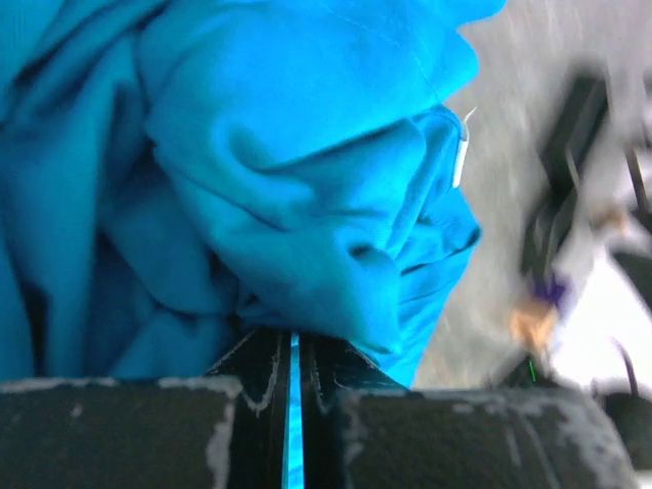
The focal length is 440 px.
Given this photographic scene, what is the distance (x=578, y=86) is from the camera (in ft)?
0.994

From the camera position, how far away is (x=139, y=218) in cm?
10.8

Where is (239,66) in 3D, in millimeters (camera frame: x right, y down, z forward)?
(-21, -43, 105)

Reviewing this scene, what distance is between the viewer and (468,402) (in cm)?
3.3

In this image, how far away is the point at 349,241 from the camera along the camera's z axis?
0.378 ft

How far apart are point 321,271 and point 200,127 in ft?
0.145

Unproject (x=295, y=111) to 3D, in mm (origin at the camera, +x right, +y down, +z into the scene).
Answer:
(-8, -34, 114)

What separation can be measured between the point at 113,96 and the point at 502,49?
0.198 m

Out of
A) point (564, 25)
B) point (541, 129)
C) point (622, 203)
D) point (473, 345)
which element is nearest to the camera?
point (564, 25)

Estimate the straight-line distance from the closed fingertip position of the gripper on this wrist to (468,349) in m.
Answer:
0.267

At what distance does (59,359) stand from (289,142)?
7.7cm

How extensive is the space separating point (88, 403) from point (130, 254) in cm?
8.3

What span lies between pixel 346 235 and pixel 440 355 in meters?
0.237

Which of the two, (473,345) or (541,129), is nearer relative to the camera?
(541,129)

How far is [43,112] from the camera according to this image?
0.093m

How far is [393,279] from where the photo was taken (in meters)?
0.123

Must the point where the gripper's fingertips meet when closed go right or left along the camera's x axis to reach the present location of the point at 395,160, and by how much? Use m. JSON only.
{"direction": "right", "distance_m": 0.031}

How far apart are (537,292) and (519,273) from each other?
5.1cm

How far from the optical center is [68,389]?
3.3 centimetres

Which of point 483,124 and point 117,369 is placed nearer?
point 117,369

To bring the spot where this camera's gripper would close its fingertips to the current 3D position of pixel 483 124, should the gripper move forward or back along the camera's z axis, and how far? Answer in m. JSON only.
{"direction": "forward", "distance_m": 0.090}

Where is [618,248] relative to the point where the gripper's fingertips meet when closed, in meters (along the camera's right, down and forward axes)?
(0.213, -0.017, 0.166)

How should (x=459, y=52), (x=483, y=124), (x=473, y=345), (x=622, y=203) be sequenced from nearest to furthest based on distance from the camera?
(x=459, y=52) → (x=483, y=124) → (x=473, y=345) → (x=622, y=203)

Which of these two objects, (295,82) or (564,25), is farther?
(564,25)

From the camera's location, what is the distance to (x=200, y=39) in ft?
0.332

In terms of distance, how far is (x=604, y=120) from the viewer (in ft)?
1.150

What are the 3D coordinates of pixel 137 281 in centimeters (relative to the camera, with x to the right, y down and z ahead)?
(-5.0, 1.0, 11.2)
